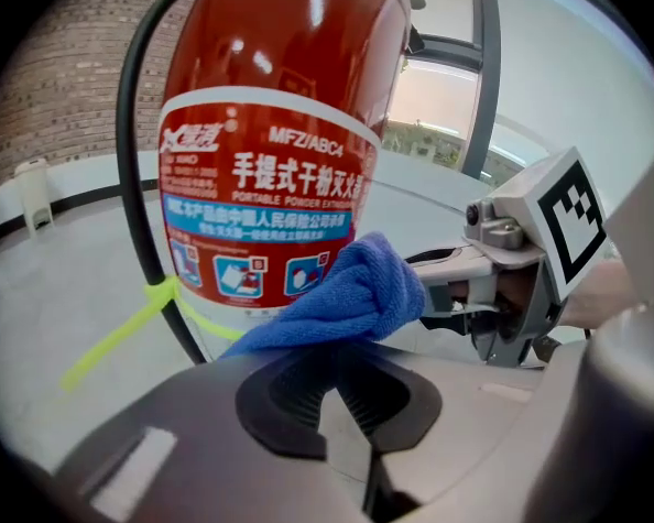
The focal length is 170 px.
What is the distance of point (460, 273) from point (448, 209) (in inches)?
15.58

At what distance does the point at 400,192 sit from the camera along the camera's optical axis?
415 mm

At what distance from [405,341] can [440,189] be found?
0.39 meters

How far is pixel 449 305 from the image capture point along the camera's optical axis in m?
0.09

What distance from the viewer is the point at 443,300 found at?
0.306ft

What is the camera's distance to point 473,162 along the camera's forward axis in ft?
1.43

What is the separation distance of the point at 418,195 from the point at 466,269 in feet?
1.30

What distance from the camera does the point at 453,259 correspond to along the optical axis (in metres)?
0.10

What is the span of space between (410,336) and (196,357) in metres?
0.40

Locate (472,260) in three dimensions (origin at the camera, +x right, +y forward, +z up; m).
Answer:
(0.096, 0.089, 0.000)

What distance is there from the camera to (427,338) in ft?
1.15

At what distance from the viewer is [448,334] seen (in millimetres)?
369

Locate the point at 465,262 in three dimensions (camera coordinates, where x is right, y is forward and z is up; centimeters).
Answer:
(9.1, 9.0, -0.1)

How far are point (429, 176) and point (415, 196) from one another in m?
0.07

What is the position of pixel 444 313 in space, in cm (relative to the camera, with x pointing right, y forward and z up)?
(7.9, 9.6, -3.6)

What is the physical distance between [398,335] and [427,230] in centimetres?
28.8

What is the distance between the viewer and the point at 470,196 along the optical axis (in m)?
0.33

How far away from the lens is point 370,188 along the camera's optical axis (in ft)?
1.48
